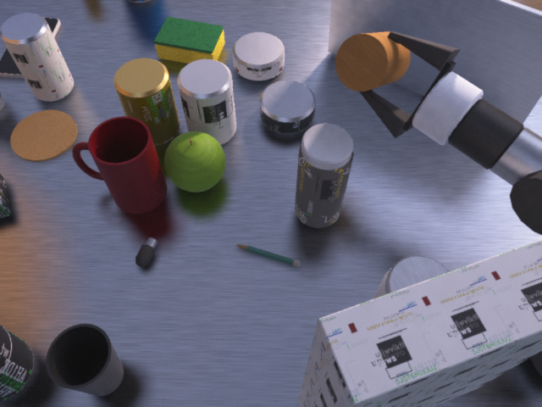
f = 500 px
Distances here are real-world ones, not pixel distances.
The point at (187, 108) lies at a distance from the point at (104, 341) of about 324 mm.
The sponge at pixel (189, 41) is at a depth of 820 mm.
The sponge at pixel (189, 41) lies at a distance from the can at pixel (208, 98) of about 209 mm.
Taking depth into account, the point at (500, 117) and the mug at pixel (129, 177) are 427 mm apart.
Relative to the camera, the mug at pixel (129, 177) sits at a depth of 620 mm.
The can at pixel (208, 98) has a depth from the camera of 662 mm.
The z-distance from the camera to the point at (323, 156) is 557 mm.
